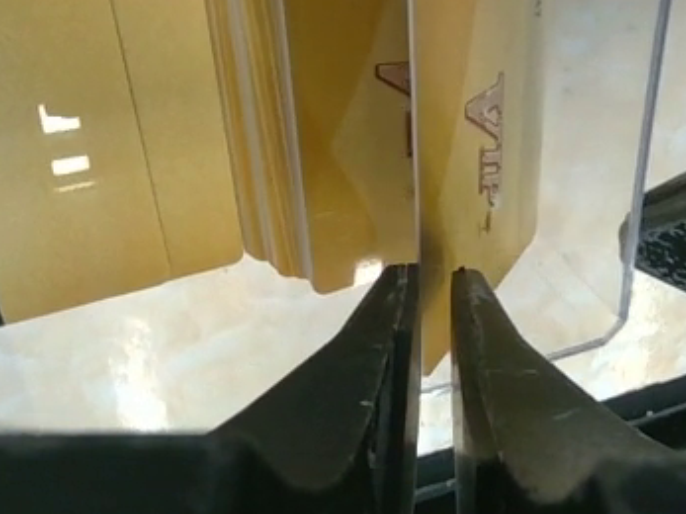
### Identify whichever of pixel (121, 119) and pixel (80, 408) lies farther from the camera. Tell me briefly.
Looks like pixel (80, 408).

### What is the depth value of pixel (256, 271)? Answer in a sentence.
It's roughly 8.4 inches from the lens.

### Tell me the depth offset from pixel (323, 210) to pixel (196, 390). Tell me briefly.
Around 2.6 inches, I think.

### Is pixel (194, 297) at a shallower depth than pixel (38, 196)?
No.

### Roughly how far is pixel (38, 196) from pixel (121, 119) in the actual scene? Tell me briefly.
About 0.8 inches apart.

